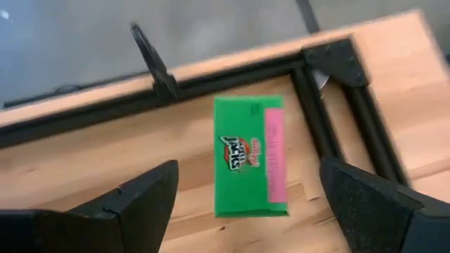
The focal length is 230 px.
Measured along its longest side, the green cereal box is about 2.6 inches.
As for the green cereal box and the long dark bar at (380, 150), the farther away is the long dark bar.
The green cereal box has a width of 1.5 inches.
